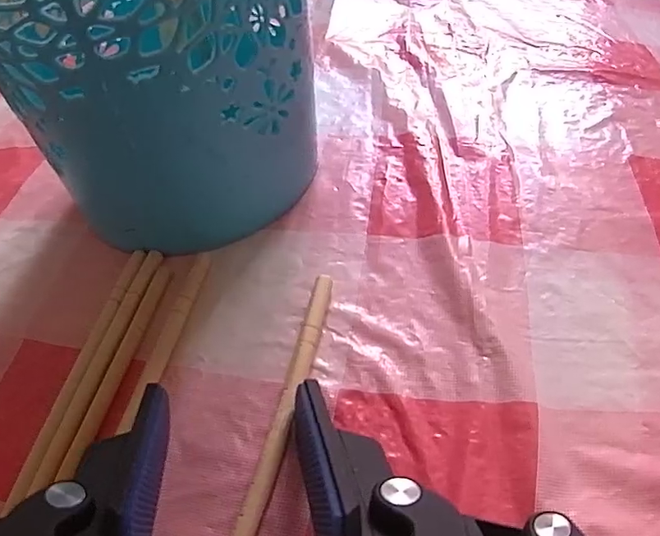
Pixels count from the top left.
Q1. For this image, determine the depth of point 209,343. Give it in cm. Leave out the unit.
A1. 14.7

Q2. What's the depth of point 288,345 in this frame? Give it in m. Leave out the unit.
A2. 0.144

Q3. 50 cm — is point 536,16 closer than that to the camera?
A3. Yep.

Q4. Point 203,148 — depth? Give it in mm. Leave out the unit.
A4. 139

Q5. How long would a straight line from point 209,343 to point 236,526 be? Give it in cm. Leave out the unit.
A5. 5.7

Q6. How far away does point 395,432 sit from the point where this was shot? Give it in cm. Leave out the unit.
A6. 12.4

